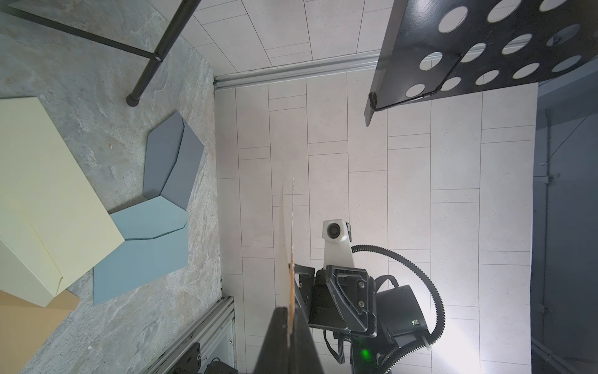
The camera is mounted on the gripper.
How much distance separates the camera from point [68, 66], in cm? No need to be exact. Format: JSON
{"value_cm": 30}
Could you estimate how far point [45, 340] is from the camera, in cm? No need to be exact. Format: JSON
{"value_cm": 27}
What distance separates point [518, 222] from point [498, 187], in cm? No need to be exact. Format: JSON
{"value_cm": 11}
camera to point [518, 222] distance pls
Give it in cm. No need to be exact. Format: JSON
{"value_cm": 60}
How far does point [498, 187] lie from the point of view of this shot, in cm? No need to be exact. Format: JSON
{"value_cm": 60}
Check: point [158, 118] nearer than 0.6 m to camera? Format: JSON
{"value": true}
